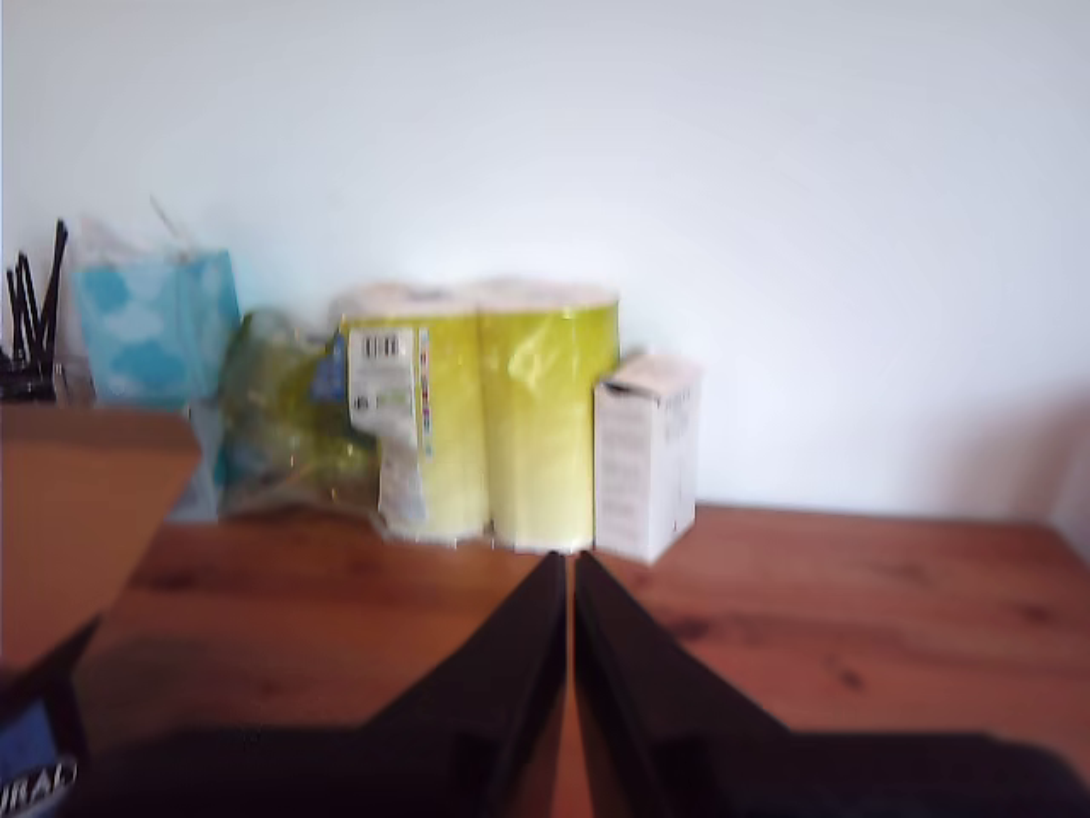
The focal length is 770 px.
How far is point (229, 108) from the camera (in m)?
0.71
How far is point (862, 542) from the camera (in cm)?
67.4
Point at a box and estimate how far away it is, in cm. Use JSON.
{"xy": [649, 401], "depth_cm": 60.5}
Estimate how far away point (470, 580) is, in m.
0.63
